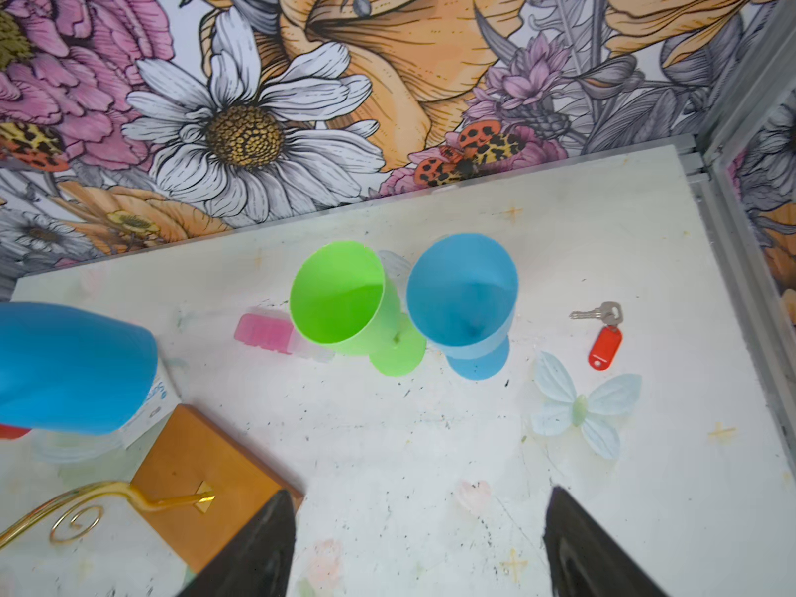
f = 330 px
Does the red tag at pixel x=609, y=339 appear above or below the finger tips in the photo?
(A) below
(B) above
(B) above
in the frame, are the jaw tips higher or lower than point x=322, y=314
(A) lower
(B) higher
(A) lower
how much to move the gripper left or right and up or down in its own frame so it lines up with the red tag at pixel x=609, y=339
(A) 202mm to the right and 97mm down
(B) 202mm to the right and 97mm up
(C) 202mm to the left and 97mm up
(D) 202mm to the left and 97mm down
(A) 202mm to the right and 97mm down
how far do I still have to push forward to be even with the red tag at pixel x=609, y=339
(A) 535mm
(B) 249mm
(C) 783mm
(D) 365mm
(B) 249mm
